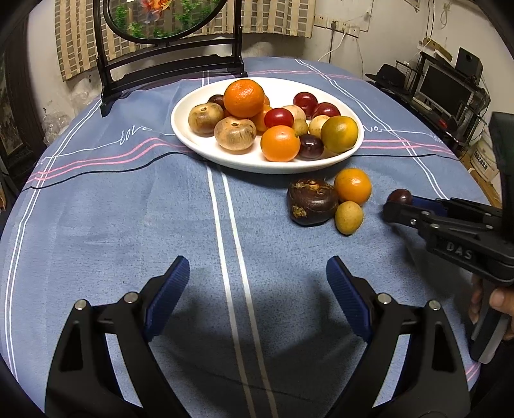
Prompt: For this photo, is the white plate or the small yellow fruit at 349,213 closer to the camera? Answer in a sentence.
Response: The small yellow fruit is closer.

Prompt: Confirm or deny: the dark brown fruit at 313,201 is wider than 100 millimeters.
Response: no

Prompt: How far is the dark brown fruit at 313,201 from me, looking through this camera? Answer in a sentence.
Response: Its depth is about 153 millimeters.

